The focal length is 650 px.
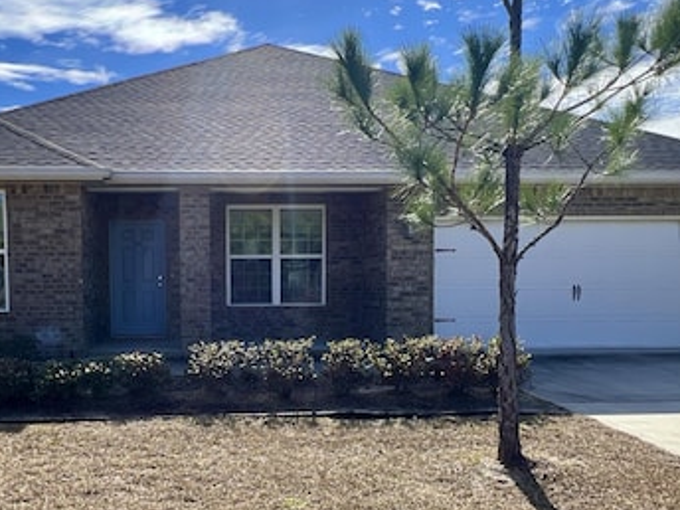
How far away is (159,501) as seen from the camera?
14.3ft

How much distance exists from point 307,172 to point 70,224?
367 cm

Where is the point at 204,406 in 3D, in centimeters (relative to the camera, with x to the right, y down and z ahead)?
(-156, 173, 722)

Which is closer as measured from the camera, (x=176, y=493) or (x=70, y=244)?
(x=176, y=493)

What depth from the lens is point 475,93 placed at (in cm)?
489

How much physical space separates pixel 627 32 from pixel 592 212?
694cm

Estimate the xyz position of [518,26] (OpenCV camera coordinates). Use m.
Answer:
(1.34, -1.75, 5.54)

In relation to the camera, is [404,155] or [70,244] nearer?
[404,155]

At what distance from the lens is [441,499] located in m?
4.68

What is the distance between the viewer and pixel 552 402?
7951 millimetres

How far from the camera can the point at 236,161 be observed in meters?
10.5

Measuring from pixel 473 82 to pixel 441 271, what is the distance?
6669 millimetres

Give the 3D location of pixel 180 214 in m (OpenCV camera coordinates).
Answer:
(-2.56, -0.65, 10.25)

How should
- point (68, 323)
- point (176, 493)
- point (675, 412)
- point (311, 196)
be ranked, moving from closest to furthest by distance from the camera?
point (176, 493) < point (675, 412) < point (68, 323) < point (311, 196)

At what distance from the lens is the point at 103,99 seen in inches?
503

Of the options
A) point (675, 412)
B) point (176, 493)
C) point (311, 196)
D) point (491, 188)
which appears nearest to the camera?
point (176, 493)

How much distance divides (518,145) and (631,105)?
32.1 inches

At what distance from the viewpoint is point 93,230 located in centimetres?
1055

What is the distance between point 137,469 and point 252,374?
269 cm

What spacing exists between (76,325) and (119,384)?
8.11 ft

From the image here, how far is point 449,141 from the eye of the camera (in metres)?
5.34

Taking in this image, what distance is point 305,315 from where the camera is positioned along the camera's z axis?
11.7 m
